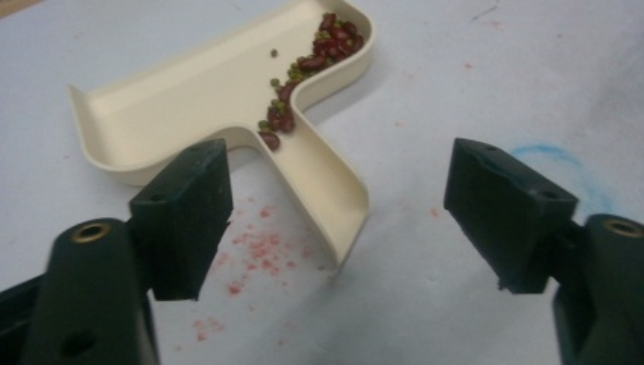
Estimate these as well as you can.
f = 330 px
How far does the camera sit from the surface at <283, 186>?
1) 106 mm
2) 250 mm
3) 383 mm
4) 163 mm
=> 4
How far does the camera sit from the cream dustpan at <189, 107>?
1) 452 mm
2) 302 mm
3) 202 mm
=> 3
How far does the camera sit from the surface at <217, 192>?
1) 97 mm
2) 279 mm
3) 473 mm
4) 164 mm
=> 1
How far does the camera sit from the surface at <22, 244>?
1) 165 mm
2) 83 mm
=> 1
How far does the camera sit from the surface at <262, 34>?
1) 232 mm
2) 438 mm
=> 1
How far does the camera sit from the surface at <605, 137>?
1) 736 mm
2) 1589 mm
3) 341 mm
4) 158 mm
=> 4
